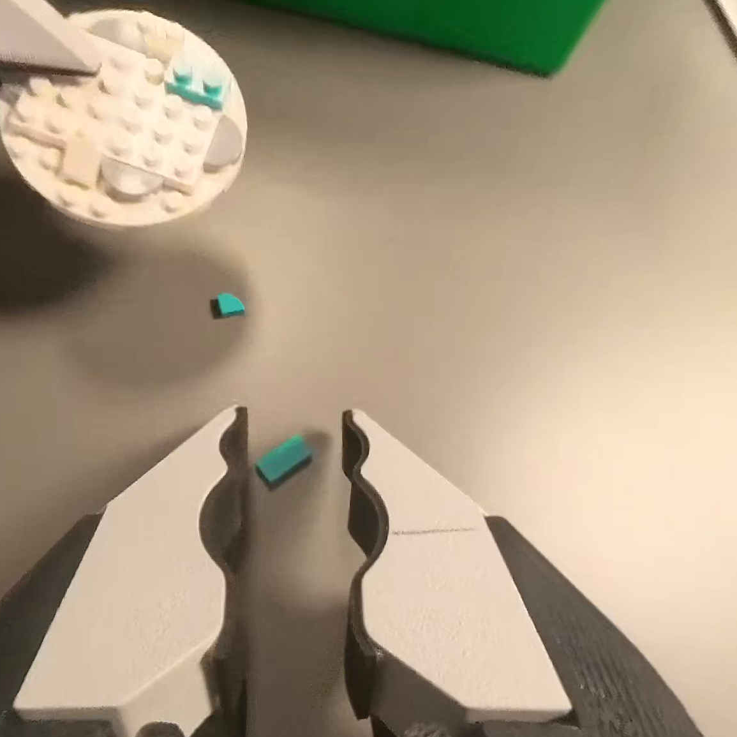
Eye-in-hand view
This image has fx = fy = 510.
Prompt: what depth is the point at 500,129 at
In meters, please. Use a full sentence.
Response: Relative to the camera, the point at 500,129 sits at a depth of 0.234 m.

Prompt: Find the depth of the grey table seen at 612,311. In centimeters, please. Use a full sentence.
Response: The grey table seen at 612,311 is at a depth of 20.1 cm.

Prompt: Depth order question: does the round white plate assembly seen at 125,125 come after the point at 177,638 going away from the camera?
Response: yes

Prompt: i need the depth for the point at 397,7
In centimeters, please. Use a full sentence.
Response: In camera coordinates, the point at 397,7 has a depth of 23.5 cm.

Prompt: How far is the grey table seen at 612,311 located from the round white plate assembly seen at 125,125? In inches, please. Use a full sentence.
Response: The real-world distance between the grey table seen at 612,311 and the round white plate assembly seen at 125,125 is approximately 6.5 in.

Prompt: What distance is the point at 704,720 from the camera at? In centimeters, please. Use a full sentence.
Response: The range from the camera to the point at 704,720 is 13.9 cm.

